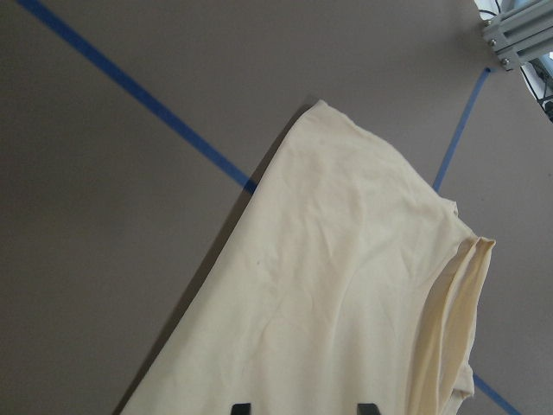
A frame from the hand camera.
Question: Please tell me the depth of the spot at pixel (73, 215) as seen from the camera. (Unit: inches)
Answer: 9.9

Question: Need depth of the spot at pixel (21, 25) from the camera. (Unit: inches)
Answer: 9.7

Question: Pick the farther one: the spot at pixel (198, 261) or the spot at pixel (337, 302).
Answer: spot at pixel (337, 302)

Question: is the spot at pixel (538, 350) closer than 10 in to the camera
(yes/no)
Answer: No.

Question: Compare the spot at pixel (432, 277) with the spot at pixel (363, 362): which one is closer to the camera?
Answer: spot at pixel (363, 362)

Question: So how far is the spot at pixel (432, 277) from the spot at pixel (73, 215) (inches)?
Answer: 12.8

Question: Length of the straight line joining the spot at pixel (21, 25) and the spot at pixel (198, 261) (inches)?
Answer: 7.4

